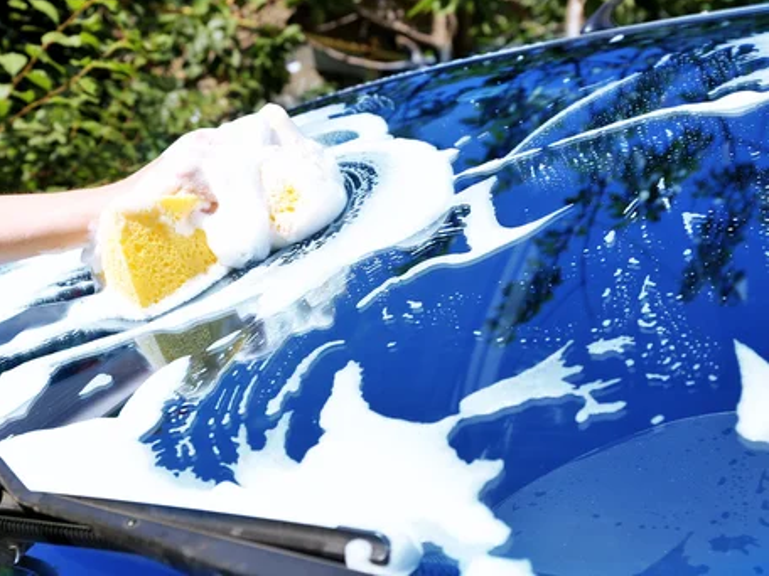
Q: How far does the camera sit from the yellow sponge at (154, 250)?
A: 127.8 centimeters.
